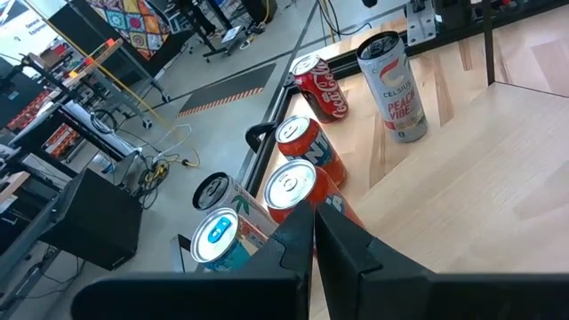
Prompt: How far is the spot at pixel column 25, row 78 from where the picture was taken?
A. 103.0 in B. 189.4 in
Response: A

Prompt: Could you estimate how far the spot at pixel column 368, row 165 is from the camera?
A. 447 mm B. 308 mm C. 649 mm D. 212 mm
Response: A

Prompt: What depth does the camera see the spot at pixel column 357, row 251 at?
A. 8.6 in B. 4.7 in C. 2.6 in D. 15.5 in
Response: C

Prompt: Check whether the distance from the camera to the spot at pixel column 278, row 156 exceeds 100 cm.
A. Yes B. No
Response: B

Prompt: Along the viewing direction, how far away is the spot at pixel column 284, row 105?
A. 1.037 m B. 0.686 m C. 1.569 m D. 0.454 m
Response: B

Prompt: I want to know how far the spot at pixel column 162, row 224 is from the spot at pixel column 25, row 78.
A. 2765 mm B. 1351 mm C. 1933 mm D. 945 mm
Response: C

